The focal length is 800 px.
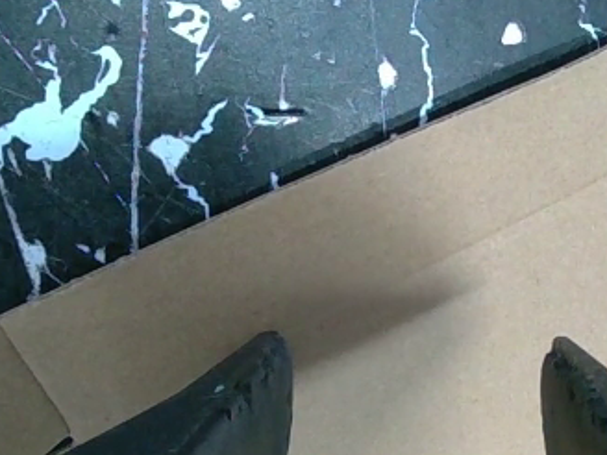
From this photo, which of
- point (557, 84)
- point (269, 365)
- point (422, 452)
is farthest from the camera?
point (422, 452)

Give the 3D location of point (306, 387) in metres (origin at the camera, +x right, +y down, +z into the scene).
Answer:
(0.001, 0.031, 0.158)

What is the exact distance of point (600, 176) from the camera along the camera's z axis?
166 mm

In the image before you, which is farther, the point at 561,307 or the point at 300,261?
the point at 561,307

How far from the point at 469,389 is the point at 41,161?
9.9 cm

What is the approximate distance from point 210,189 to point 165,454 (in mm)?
57

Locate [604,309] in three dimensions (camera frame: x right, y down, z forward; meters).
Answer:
(0.071, 0.019, 0.181)

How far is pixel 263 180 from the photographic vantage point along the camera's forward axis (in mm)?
141

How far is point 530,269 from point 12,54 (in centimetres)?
10.7

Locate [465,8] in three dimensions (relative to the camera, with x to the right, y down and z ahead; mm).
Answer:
(29, -39, 143)

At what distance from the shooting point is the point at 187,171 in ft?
0.446

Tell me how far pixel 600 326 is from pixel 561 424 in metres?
0.069

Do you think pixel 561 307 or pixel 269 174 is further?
pixel 561 307

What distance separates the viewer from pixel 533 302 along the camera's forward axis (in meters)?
0.171

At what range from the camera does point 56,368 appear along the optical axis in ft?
0.451

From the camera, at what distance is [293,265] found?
0.147 meters

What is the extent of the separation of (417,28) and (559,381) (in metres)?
0.066

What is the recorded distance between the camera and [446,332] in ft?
0.542

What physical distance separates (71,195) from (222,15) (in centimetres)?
3.7

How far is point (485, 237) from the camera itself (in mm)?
161

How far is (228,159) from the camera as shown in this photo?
138 mm

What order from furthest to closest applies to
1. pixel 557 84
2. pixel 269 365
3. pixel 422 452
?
pixel 422 452 → pixel 557 84 → pixel 269 365
